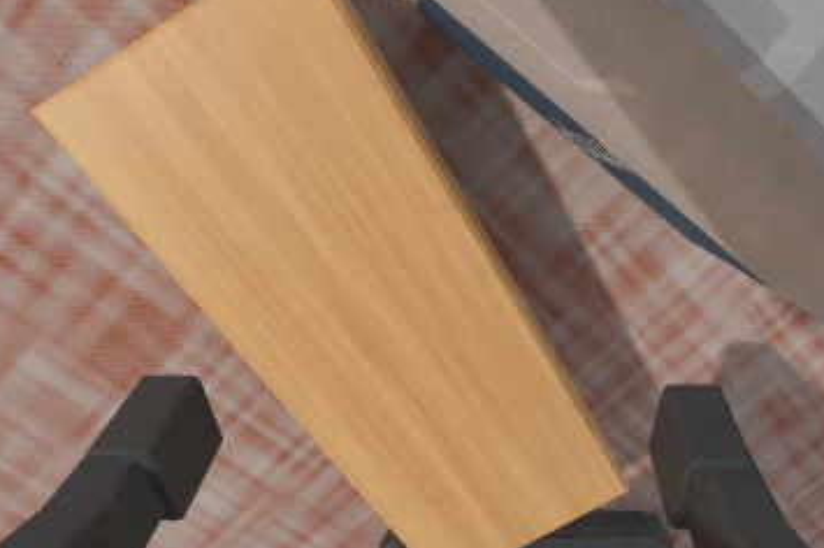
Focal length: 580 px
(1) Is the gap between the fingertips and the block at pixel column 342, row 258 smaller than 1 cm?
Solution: No
